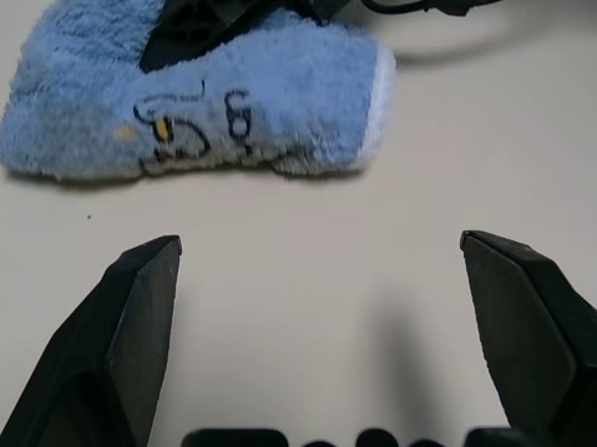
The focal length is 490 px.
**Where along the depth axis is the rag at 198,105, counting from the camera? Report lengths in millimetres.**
Approx. 192 millimetres.

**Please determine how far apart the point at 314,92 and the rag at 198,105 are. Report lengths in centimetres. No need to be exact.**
Approx. 5 centimetres.

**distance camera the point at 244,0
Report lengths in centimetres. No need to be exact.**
Approx. 21 centimetres.

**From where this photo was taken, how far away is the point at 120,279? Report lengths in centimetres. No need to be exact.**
Approx. 9 centimetres.

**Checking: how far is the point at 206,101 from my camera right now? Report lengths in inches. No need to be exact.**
Approx. 8 inches.

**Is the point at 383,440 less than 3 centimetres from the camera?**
No.

